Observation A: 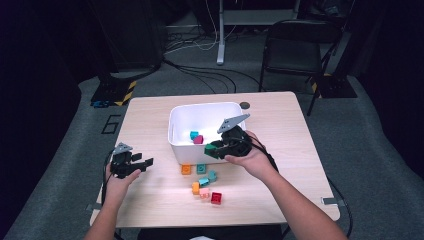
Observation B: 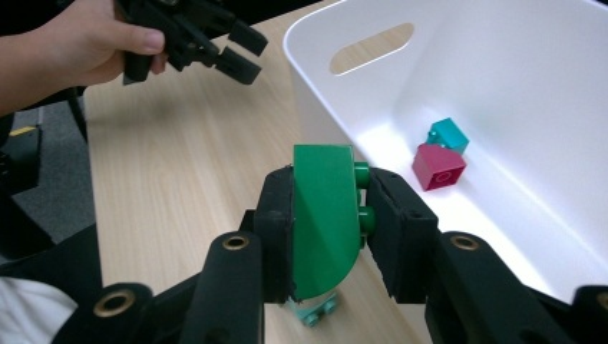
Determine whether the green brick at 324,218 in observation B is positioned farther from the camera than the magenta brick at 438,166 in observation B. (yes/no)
No
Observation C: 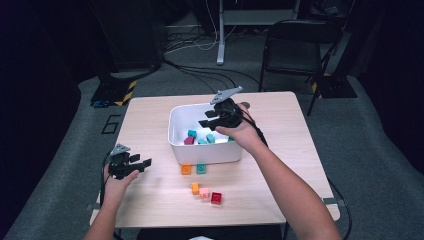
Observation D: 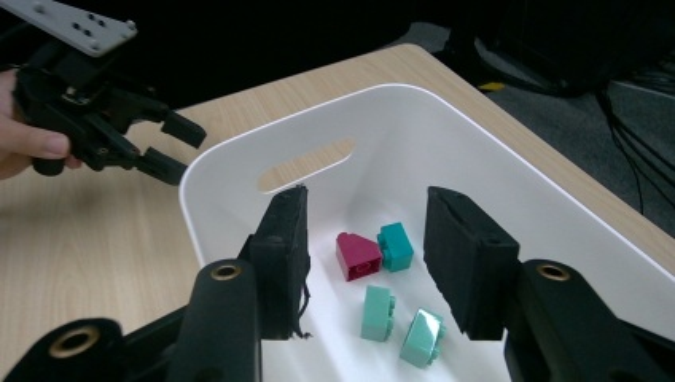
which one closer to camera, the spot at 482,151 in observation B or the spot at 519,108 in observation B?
The spot at 519,108 in observation B is closest.
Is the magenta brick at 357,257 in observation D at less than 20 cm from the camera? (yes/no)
No
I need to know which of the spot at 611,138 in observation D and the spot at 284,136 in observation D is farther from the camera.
The spot at 611,138 in observation D sits farther back.
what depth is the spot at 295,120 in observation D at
About 22.7 cm from the camera.
